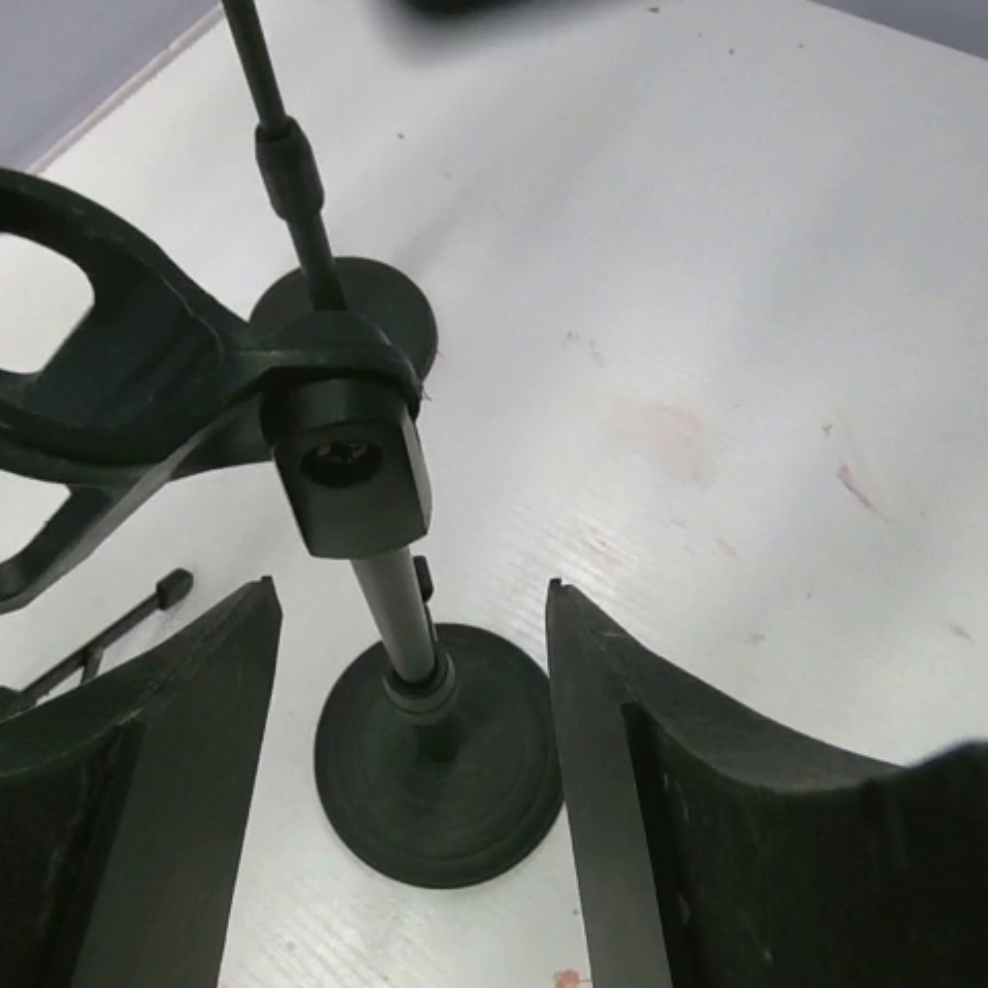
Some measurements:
Q1. Is it false that the clip located at (184, 381) sits left of the photo's centre?
1. yes 2. no
A1. 2

Q2. Would the clip located at (184, 381) appear on the left or right if this photo were shown mirrored?
1. left 2. right
A2. 2

